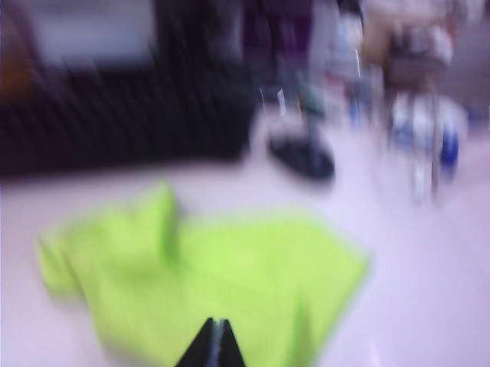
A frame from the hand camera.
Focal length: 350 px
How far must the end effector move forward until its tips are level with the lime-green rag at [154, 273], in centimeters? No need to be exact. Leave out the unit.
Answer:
13
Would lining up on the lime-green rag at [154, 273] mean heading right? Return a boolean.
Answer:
False
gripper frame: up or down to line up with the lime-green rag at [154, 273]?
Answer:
down
